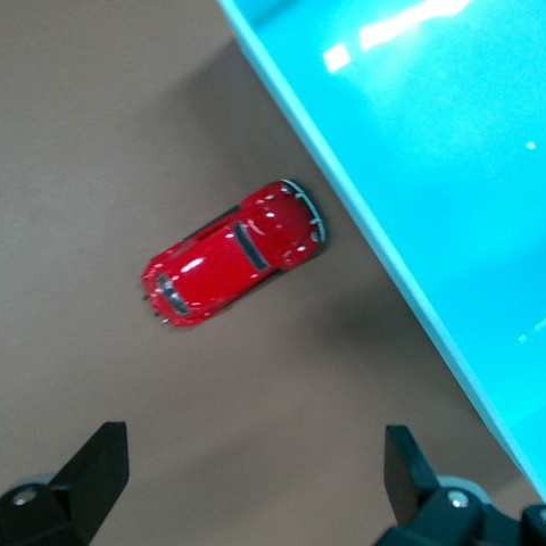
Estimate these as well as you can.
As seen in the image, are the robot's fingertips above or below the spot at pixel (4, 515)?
above
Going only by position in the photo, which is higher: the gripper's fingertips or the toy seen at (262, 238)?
the toy seen at (262, 238)
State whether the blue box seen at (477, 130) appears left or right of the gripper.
right
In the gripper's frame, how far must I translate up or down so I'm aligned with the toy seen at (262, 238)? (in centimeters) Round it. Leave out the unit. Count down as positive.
-7
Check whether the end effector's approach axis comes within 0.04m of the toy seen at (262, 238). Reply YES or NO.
NO
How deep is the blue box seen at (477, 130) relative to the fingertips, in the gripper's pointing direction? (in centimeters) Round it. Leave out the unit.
11
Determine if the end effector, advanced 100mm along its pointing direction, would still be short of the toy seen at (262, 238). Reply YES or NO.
NO
